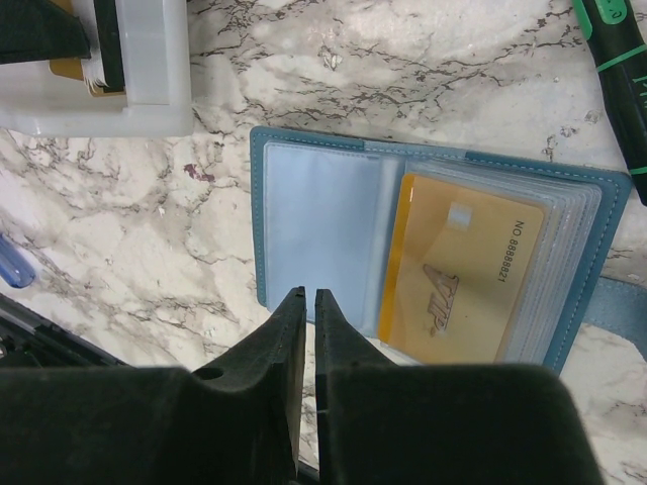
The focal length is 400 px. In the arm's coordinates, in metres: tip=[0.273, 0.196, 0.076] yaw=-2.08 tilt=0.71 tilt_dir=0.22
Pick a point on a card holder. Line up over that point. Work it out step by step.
Card holder: pixel (327, 192)
Going straight down, the gripper lands at: (363, 255)
Offset right in the picture ≈ -0.016 m
Offset up in the picture ≈ 0.030 m
Picture right, in the arm's axes = (cos(yaw), sin(yaw)) = (cos(-2.08), sin(-2.08)) = (-0.487, -0.873)
Picture up, in the arm's axes = (-sin(yaw), cos(yaw)) = (0.873, -0.487)
Move = offset right × picture right + offset up × picture up = -0.016 × (-0.487, -0.873) + 0.030 × (0.873, -0.487) = (0.034, -0.001) m
Target = tip + move = (0.273, 0.196) + (0.034, -0.001) = (0.307, 0.195) m
Distance to move = √(0.034² + (-0.001)²) = 0.034 m
Lined up before the move (within 0.02 m)? 0.034 ≥ 0.02, so no
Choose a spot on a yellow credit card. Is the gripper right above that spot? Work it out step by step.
Yellow credit card: pixel (463, 243)
Going straight down, the gripper lands at: (363, 255)
Offset right in the picture ≈ 0.047 m
Offset up in the picture ≈ 0.017 m
Picture right, in the arm's axes = (cos(yaw), sin(yaw)) = (cos(-2.08), sin(-2.08)) = (-0.487, -0.873)
Picture up, in the arm's axes = (-sin(yaw), cos(yaw)) = (0.873, -0.487)
Move = offset right × picture right + offset up × picture up = 0.047 × (-0.487, -0.873) + 0.017 × (0.873, -0.487) = (-0.008, -0.049) m
Target = tip + move = (0.273, 0.196) + (-0.008, -0.049) = (0.265, 0.147) m
Distance to move = √((-0.008)² + (-0.049)²) = 0.050 m
Lined up (within 0.02 m)? 0.050 ≥ 0.02, so no
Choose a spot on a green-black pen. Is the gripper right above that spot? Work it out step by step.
Green-black pen: pixel (608, 22)
Going straight down, the gripper lands at: (363, 255)
Offset right in the picture ≈ 0.080 m
Offset up in the picture ≈ 0.090 m
Picture right, in the arm's axes = (cos(yaw), sin(yaw)) = (cos(-2.08), sin(-2.08)) = (-0.487, -0.873)
Picture up, in the arm's axes = (-sin(yaw), cos(yaw)) = (0.873, -0.487)
Move = offset right × picture right + offset up × picture up = 0.080 × (-0.487, -0.873) + 0.090 × (0.873, -0.487) = (0.040, -0.114) m
Target = tip + move = (0.273, 0.196) + (0.040, -0.114) = (0.313, 0.082) m
Distance to move = √(0.040² + (-0.114)²) = 0.121 m
Lined up (within 0.02 m)? 0.121 ≥ 0.02, so no
